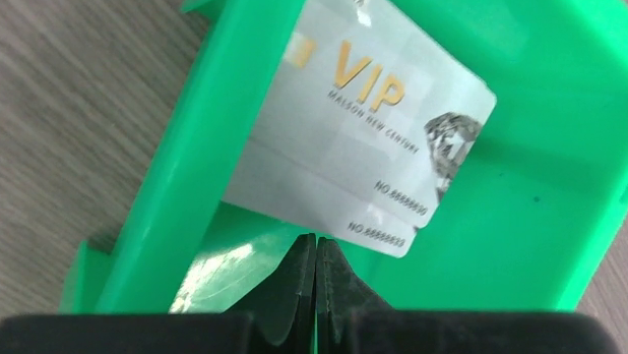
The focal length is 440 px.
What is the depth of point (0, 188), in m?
0.125
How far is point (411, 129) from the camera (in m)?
0.142
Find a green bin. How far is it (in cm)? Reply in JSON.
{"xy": [552, 155], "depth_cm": 13.6}
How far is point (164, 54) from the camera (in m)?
0.133
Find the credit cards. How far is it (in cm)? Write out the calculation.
Pixel: (359, 133)
Edge pixels: (324, 232), (413, 22)
Size in the image = sqrt((413 - 324)^2 + (232 - 22)^2) = 228 px
Actual size: about 7.0 cm
Distance from the camera = focal length * actual size / size in the image = 440 * 7.0 / 228 = 13.5 cm
